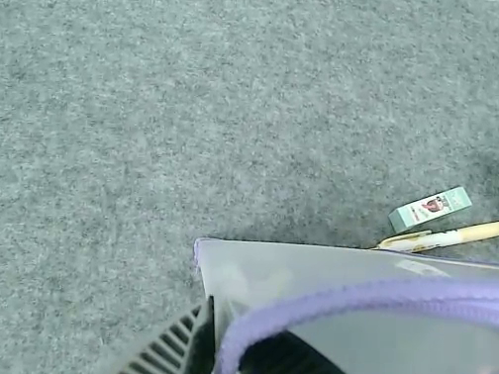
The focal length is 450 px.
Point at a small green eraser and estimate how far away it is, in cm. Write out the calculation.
Location: (410, 215)
Endpoints: (391, 223), (467, 194)
Size in the image = sqrt((467 - 391)^2 + (223 - 194)^2) = 81 px
True size ≈ 6.1 cm
Distance from the camera = focal length * true size / size in the image = 450 * 6.1 / 81 = 33.9 cm
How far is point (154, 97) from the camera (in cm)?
32.7
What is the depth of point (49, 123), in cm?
30.7
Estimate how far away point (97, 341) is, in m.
0.271
